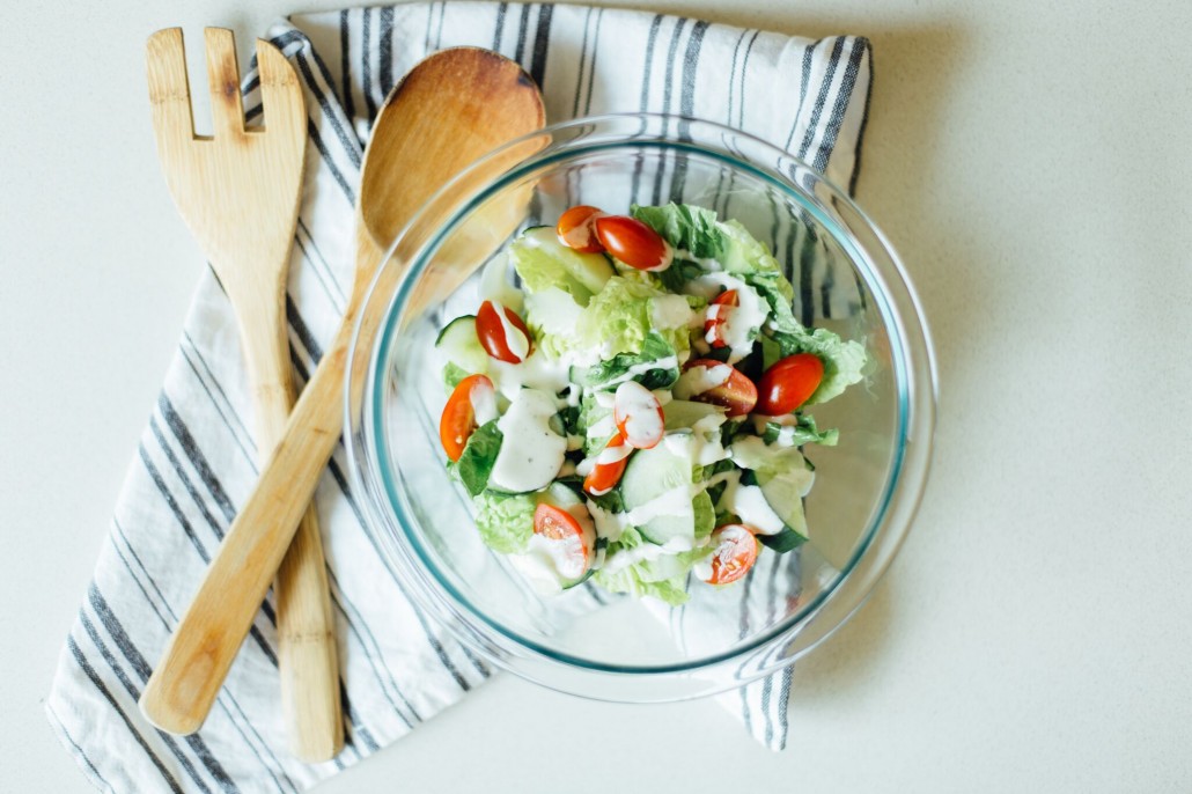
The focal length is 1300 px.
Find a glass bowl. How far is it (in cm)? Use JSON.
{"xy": [595, 616], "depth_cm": 58.2}
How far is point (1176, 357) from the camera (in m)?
0.597
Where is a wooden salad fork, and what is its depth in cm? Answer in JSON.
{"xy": [254, 284], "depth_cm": 56.9}
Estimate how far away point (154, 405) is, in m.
0.594
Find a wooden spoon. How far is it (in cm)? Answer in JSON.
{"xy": [388, 200], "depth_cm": 56.1}
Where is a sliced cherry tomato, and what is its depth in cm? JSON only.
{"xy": [463, 412], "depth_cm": 51.8}
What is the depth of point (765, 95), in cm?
56.6
